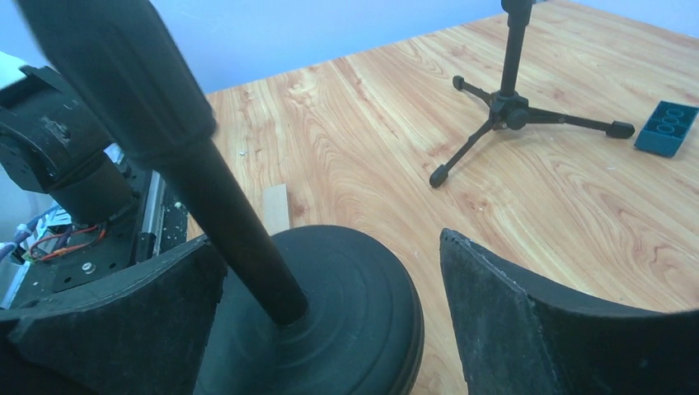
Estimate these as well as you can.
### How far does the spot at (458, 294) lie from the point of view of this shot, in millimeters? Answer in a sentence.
The distance from the camera to the spot at (458, 294) is 123 mm.

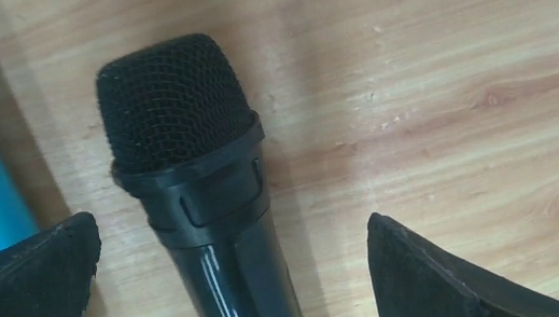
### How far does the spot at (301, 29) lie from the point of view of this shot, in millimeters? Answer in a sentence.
The distance from the camera to the spot at (301, 29) is 164 mm.

